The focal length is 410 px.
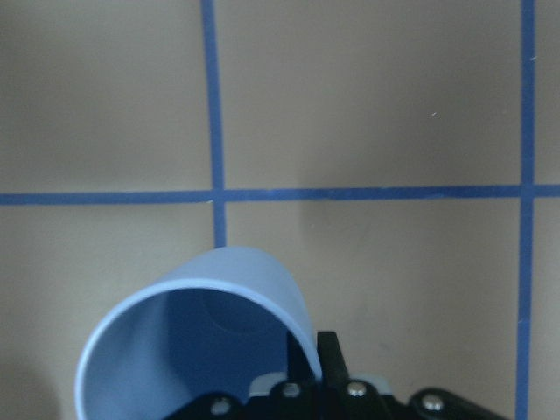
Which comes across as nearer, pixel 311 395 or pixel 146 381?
pixel 311 395

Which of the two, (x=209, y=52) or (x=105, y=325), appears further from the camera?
(x=209, y=52)

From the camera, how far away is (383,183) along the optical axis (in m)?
0.311

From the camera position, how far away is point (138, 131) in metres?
0.317

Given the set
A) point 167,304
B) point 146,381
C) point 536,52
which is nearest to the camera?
point 146,381

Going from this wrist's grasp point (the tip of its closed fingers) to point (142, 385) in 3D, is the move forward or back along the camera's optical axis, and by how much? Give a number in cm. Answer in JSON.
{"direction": "forward", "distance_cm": 2.0}

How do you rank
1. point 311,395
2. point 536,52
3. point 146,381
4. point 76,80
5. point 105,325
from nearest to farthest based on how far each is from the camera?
point 311,395, point 105,325, point 146,381, point 536,52, point 76,80

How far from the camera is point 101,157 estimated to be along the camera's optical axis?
0.321m

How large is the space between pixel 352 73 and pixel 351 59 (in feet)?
0.033

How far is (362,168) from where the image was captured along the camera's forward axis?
31.0 centimetres

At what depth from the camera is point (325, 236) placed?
0.317 m

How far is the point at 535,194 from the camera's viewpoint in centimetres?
30.5

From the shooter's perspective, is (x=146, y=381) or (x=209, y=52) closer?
(x=146, y=381)

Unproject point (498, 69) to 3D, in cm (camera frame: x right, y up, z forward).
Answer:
(15.9, 10.4, 29.7)

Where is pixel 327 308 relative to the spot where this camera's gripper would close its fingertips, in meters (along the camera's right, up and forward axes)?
(0.025, -0.020, 0.163)

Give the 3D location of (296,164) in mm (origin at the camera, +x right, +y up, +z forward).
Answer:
(12, 36, 313)

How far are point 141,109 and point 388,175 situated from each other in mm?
197

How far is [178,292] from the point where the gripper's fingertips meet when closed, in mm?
99

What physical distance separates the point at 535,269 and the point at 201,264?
0.260m

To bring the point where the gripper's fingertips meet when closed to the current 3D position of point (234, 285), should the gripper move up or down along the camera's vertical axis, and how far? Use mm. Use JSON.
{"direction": "up", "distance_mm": 31}

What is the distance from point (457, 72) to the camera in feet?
0.981

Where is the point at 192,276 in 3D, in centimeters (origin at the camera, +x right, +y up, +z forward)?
(-3.4, -2.5, 15.5)

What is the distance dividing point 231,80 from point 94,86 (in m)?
0.108

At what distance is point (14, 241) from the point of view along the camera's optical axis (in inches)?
13.13

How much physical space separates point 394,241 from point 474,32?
163 millimetres

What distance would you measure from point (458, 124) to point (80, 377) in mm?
287

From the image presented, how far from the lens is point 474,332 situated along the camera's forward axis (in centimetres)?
31.8
